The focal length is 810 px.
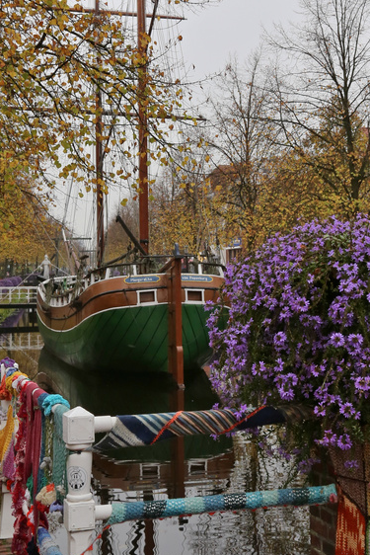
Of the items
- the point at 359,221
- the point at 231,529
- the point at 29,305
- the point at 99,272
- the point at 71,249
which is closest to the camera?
the point at 359,221

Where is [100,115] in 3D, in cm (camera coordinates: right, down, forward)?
(-90, -173, 858)

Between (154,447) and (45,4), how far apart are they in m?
7.11

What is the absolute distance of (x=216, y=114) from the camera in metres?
28.0

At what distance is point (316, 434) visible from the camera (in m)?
3.33

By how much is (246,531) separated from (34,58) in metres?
5.23

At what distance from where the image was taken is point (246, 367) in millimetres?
3296

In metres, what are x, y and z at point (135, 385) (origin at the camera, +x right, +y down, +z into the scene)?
(-1.39, 3.04, 23.13)

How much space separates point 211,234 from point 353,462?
29.4m

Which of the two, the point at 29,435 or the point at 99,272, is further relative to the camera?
the point at 99,272

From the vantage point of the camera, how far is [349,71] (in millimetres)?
22316

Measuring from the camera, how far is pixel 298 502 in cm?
345

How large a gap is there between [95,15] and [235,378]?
6.65 metres

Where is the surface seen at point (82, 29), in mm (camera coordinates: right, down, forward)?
(-1081, -2612, 8429)

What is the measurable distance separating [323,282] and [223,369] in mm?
610

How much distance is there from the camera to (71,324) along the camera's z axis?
26183mm

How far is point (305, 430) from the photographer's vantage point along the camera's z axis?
3.35 m

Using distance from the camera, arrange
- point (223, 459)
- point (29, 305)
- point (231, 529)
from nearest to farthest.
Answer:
1. point (231, 529)
2. point (223, 459)
3. point (29, 305)

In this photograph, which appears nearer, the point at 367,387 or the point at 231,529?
the point at 367,387

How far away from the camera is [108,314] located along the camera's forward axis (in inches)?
888

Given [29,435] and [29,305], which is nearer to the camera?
[29,435]

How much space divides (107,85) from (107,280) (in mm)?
14290

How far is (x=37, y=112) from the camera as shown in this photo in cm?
870
